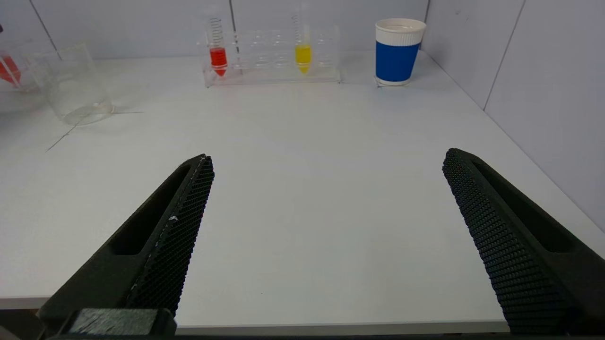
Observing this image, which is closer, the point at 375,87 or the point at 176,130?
the point at 176,130

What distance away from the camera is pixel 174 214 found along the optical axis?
91 millimetres

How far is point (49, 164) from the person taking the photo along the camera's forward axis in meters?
0.369

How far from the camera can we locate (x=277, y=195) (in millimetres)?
315

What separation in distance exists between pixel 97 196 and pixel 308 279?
0.244 metres

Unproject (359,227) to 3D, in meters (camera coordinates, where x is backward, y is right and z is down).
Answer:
(-0.278, 0.049, 0.048)

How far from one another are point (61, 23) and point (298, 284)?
2.484 ft

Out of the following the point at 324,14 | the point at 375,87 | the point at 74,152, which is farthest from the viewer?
the point at 324,14

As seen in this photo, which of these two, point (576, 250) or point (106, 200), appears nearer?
point (576, 250)

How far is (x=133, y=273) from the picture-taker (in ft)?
0.232

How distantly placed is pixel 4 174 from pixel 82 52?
179mm

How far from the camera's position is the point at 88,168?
1.187 ft

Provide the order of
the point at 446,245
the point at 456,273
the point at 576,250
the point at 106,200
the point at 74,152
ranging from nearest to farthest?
the point at 576,250 → the point at 456,273 → the point at 446,245 → the point at 106,200 → the point at 74,152

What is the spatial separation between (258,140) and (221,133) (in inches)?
2.11

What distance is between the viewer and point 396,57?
48.1cm

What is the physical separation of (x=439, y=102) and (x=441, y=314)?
1.131 ft

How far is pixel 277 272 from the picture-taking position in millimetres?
245

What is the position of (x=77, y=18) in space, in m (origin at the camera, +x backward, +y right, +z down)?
(-0.630, -0.470, -0.321)

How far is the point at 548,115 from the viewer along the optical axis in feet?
1.056

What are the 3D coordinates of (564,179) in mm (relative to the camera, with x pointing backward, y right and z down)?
(-304, 259, 5)

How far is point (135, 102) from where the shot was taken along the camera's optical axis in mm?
498

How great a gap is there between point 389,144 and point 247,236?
209 mm

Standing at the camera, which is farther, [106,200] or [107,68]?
[107,68]
